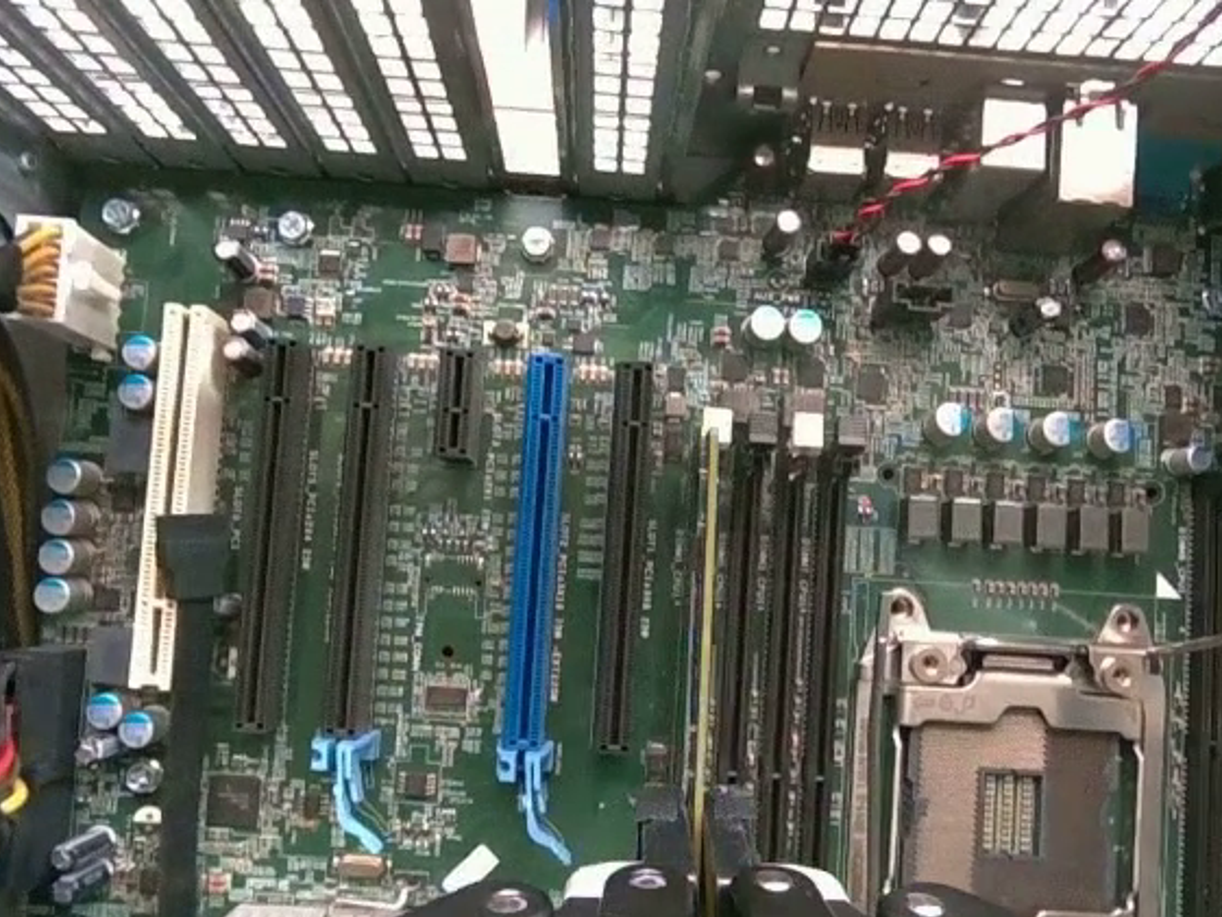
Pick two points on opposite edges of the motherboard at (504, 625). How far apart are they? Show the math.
Actual size ≈ 24.7 cm
Opposite edges: (48, 610), (1103, 645)
Size in the image = √((1103 - 48)² + (645 - 610)²) = 1056 px
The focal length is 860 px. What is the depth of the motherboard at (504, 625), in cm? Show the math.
Distance = focal length · actual size / size in the image = 860 · 24.7 / 1056 = 20.1 cm
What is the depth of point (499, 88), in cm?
16.9
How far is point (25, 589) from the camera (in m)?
0.195
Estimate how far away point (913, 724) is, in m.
0.199
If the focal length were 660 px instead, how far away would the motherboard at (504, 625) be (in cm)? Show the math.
Distance = focal length · actual size / size in the image = 660 · 24.7 / 1056 = 15.4 cm
